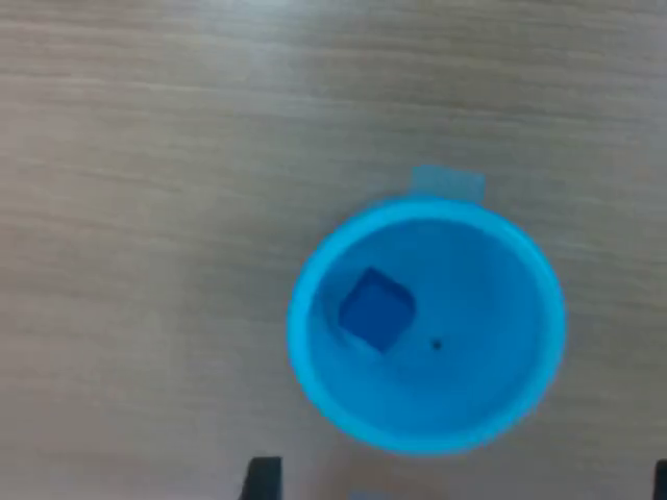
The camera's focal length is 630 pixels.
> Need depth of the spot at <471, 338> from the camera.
Approx. 29.5 cm.
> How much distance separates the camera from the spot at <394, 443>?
Approx. 24.4 cm.
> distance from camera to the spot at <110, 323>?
Approx. 31.5 cm.
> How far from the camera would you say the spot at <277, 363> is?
Approx. 31.7 cm.
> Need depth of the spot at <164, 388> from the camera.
Approx. 32.3 cm.
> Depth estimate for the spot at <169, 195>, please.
Approx. 29.5 cm.
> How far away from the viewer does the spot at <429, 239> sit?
Approx. 28.8 cm.
